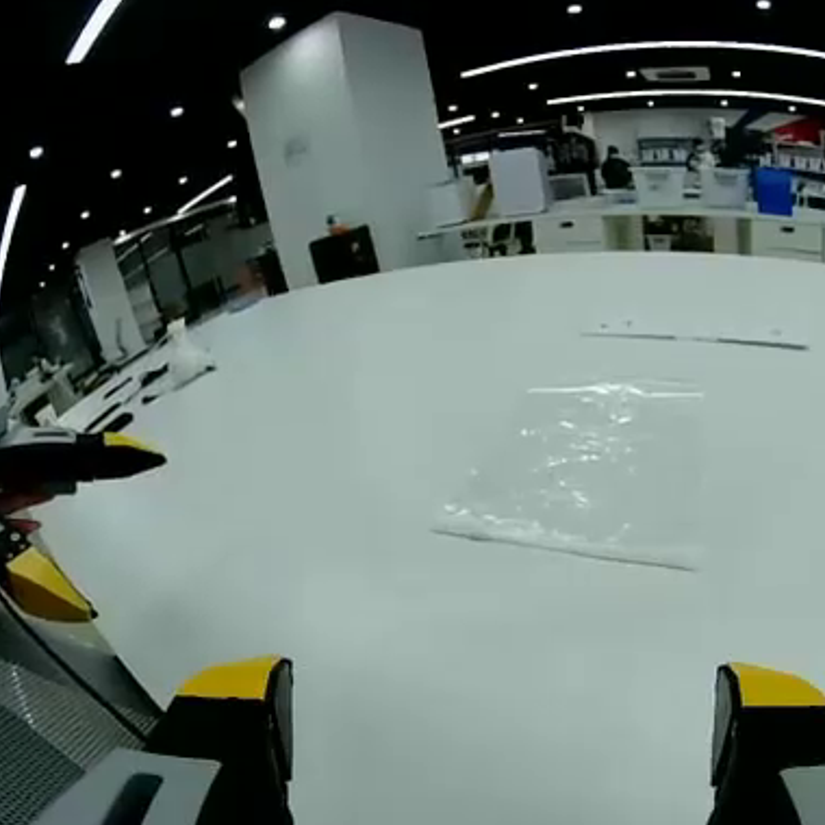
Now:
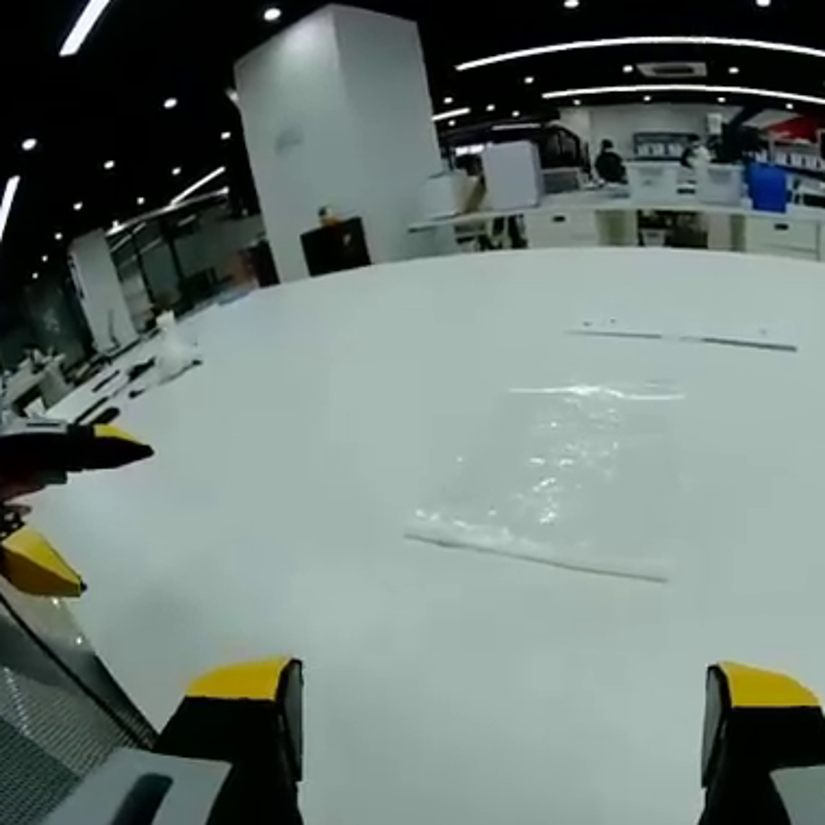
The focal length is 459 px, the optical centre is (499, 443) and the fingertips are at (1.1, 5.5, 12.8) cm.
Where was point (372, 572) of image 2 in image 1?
[396, 569]
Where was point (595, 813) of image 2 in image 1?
[614, 807]
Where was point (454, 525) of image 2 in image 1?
[483, 519]
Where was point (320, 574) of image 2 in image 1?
[339, 574]
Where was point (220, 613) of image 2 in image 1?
[233, 617]
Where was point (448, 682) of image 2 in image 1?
[474, 675]
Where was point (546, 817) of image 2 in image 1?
[567, 811]
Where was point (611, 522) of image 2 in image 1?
[636, 514]
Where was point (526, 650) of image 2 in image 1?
[556, 640]
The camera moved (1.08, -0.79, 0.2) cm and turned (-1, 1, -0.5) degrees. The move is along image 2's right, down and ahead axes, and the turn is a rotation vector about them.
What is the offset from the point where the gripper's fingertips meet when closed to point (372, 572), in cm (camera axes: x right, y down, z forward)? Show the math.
Match in image 1: (396, 569)
Lens distortion: too large to triangulate
Depth ~ 27.7 cm
Right of the camera ~ -8.1 cm
Down from the camera ~ 8.2 cm
From the fingertips = (right, down, depth) - fingertips = (-8.1, 8.2, 27.7) - (1.1, 5.5, 12.8) = (-9.2, 2.7, 14.9) cm
If I closed now, would that point be between the fingertips? no
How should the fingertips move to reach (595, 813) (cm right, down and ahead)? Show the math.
Match in image 1: (614, 807)
Lens distortion: too large to triangulate
Depth ~ 14.0 cm
Right of the camera ~ 3.9 cm
Down from the camera ~ 15.2 cm
From the fingertips = (right, down, depth) - fingertips = (3.9, 15.2, 14.0) - (1.1, 5.5, 12.8) = (2.8, 9.7, 1.2) cm
If I closed now, would that point be between the fingertips? no
